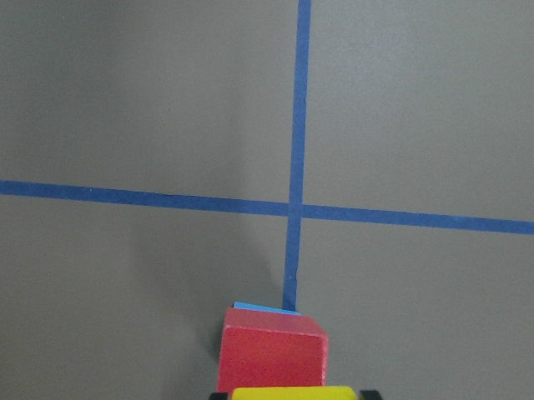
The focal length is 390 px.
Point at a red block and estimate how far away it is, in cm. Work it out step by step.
Position in the image: (269, 349)
Edge pixels: (221, 349), (327, 358)
Size in the image = sqrt((327 - 221)^2 + (358 - 349)^2) = 106 px
True size ≈ 5.4 cm
Distance = focal length * true size / size in the image = 390 * 5.4 / 106 = 19.9 cm
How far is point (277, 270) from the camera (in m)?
0.284
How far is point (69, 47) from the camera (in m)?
0.284
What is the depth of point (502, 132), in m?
0.302
